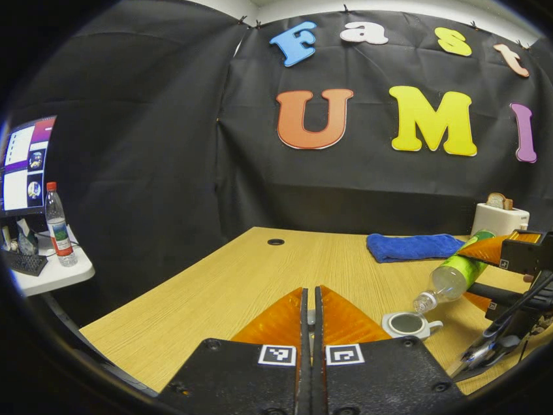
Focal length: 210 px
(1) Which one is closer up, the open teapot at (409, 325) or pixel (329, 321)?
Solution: pixel (329, 321)
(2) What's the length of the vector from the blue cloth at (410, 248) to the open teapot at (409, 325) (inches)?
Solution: approximately 14.6 inches
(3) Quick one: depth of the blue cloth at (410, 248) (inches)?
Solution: approximately 18.9 inches
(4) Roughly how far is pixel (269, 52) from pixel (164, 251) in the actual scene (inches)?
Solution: approximately 45.6 inches
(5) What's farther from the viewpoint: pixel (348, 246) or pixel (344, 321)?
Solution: pixel (348, 246)
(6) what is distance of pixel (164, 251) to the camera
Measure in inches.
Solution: approximately 29.2 inches
